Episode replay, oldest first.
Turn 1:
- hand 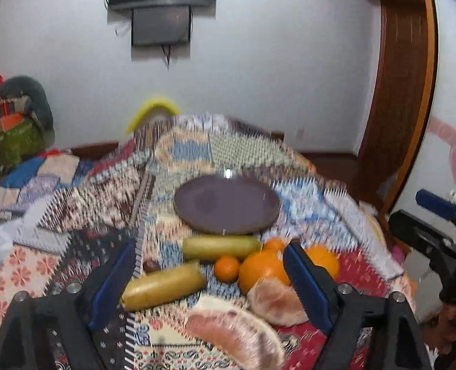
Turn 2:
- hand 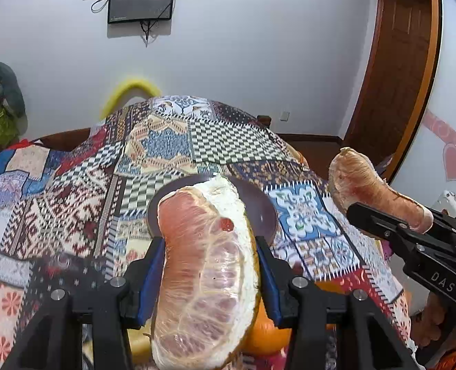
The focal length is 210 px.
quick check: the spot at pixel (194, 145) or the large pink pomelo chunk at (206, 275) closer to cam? large pink pomelo chunk at (206, 275)
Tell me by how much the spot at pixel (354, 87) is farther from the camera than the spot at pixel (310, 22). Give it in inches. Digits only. 21.6
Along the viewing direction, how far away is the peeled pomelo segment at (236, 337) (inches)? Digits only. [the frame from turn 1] 6.6
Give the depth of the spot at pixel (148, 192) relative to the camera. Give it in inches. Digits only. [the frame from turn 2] 13.3
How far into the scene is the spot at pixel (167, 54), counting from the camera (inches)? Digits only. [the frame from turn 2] 45.7
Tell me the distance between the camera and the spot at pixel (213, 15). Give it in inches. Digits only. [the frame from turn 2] 42.1
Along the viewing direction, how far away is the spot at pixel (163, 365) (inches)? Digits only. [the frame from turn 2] 2.8
